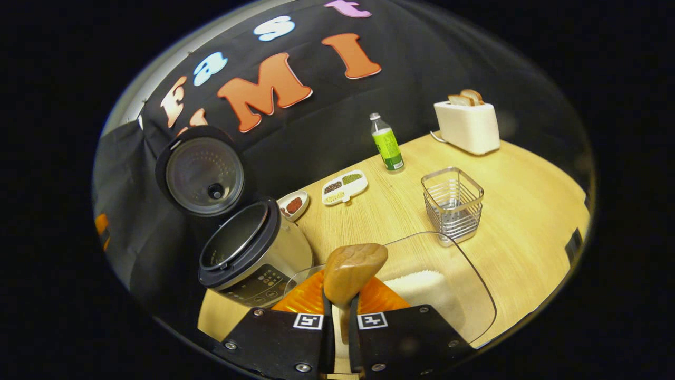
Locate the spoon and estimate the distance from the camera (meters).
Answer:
(352, 272), 0.082 meters

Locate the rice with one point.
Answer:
(422, 287)

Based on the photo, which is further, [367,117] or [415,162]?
[367,117]

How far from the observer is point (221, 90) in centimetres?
47.6

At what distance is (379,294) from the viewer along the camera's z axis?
0.092m

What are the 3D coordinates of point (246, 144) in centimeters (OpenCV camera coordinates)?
(-41.9, -25.4, 66.3)

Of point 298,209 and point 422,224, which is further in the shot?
point 298,209

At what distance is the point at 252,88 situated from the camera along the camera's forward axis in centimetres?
50.5

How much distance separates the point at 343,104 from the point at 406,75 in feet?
1.088

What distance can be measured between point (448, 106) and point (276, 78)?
0.637 metres

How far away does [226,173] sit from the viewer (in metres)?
0.332

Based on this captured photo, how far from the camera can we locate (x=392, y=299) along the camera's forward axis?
0.085 meters

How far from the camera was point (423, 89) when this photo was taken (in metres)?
0.539

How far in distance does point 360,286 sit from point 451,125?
0.555 metres

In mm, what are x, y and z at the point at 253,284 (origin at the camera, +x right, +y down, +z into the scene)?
(-123, 150, 190)

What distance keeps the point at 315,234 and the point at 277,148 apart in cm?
47.7

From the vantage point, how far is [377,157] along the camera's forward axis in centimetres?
68.7

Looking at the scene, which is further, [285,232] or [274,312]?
[285,232]

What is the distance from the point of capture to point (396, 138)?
2.232 feet
